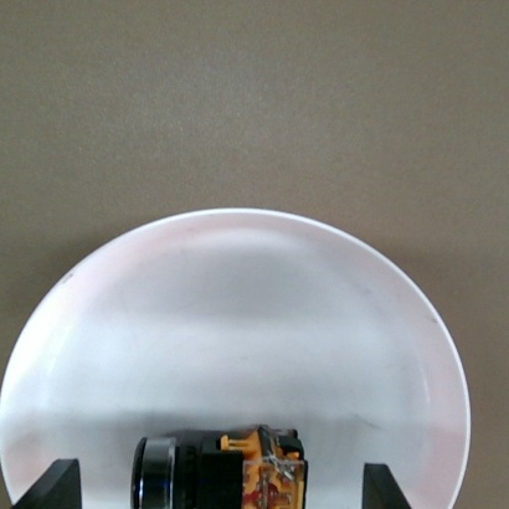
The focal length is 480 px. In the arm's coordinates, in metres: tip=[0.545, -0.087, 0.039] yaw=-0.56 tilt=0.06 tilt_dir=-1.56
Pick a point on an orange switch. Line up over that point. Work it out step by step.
Orange switch: at (225, 483)
Spot straight below the gripper: (227, 436)
Gap right in the image ≈ -0.001 m
Gap up in the image ≈ -0.014 m
Image right, in the arm's axes = (cos(yaw), sin(yaw)) = (cos(-0.56), sin(-0.56)) = (0.847, -0.531)
Image up, in the arm's axes = (-sin(yaw), cos(yaw)) = (0.531, 0.847)
Move = gap right × image right + gap up × image up = -0.001 × (0.847, -0.531) + (-0.014) × (0.531, 0.847) = (-0.008, -0.011) m
Target = tip + move = (0.545, -0.087) + (-0.008, -0.011) = (0.537, -0.098) m
Length of the move = √((-0.008)² + (-0.011)²) = 0.014 m
Lined up before the move (within 0.02 m)? 0.014 < 0.02, so yes
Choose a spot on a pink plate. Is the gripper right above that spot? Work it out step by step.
Pink plate: at (230, 317)
Spot straight below the gripper: (227, 436)
Gap right in the image ≈ 0.002 m
Gap up in the image ≈ 0.046 m
Image right, in the arm's axes = (cos(yaw), sin(yaw)) = (cos(-0.56), sin(-0.56)) = (0.847, -0.531)
Image up, in the arm's axes = (-sin(yaw), cos(yaw)) = (0.531, 0.847)
Move = gap right × image right + gap up × image up = 0.002 × (0.847, -0.531) + 0.046 × (0.531, 0.847) = (0.026, 0.038) m
Target = tip + move = (0.545, -0.087) + (0.026, 0.038) = (0.571, -0.049) m
Length of the move = √(0.026² + 0.038²) = 0.046 m
Lined up (within 0.02 m)? 0.046 ≥ 0.02, so no
